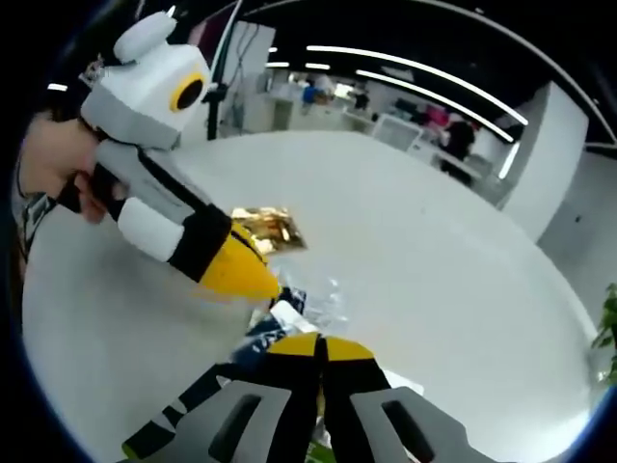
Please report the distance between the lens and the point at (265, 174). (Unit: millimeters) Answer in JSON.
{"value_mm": 290}
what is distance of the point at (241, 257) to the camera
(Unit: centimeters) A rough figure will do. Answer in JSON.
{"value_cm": 10}
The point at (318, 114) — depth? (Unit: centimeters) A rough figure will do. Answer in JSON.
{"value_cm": 231}
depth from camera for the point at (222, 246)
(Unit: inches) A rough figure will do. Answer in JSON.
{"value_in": 4}
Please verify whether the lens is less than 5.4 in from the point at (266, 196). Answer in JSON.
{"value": false}
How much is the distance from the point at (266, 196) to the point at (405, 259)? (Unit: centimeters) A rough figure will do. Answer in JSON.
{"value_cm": 18}
